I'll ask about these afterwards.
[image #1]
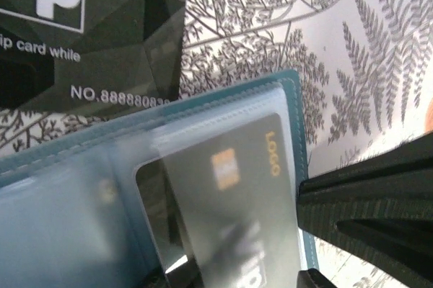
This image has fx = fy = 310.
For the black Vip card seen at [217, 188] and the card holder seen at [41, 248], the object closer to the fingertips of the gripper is the black Vip card.
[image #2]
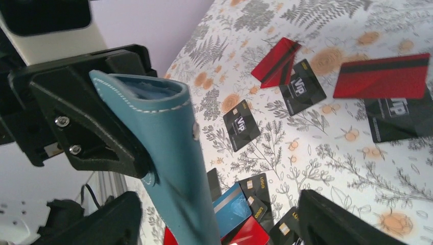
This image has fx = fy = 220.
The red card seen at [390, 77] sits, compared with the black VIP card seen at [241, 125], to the right in the photo.
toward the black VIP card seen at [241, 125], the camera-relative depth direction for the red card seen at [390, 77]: farther
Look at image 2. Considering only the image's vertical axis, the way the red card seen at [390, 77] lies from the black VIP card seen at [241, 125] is up.
